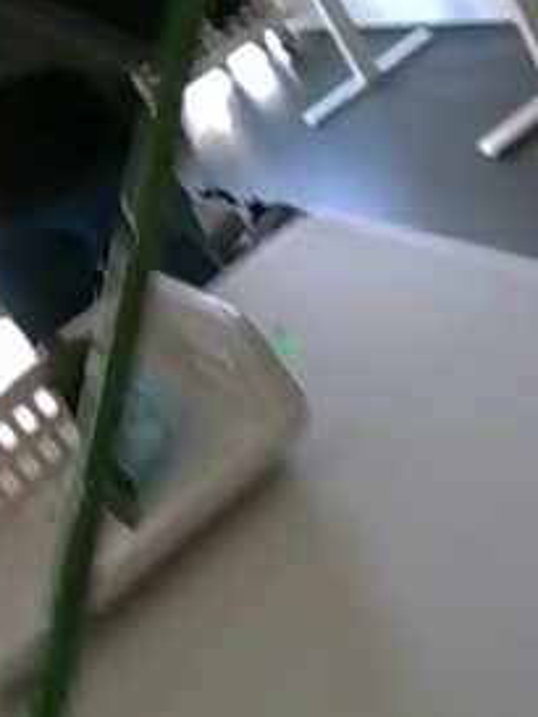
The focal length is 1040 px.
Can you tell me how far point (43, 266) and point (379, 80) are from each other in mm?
2672

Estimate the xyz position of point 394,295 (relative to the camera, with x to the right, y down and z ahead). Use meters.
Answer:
(0.114, -0.060, 0.977)

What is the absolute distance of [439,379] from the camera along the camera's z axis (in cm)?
83.9

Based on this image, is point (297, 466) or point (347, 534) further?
point (297, 466)

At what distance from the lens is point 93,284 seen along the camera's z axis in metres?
1.445

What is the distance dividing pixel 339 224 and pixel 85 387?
378 millimetres

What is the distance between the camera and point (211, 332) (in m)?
0.889

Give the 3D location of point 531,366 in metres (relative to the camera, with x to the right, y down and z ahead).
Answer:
(0.190, 0.003, 0.796)

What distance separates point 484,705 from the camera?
1.945ft

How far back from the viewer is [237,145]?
13.565 feet

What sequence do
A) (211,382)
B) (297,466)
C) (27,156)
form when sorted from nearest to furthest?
(297,466)
(211,382)
(27,156)

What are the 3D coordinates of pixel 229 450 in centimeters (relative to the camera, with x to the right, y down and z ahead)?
(-3.5, 7.6, 89.0)

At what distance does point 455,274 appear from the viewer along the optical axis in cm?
95.3

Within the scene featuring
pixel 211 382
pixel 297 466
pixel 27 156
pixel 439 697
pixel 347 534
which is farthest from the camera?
pixel 27 156

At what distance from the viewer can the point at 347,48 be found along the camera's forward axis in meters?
3.821

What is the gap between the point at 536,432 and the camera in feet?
2.426

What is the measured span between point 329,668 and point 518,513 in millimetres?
153

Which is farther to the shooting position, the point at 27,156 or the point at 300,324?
the point at 27,156

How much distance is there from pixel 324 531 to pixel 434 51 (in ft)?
10.870

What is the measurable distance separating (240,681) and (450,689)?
0.146 meters

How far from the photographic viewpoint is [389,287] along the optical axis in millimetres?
991

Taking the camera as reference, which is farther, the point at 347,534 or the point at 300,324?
the point at 300,324

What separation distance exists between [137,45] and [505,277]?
2.488ft
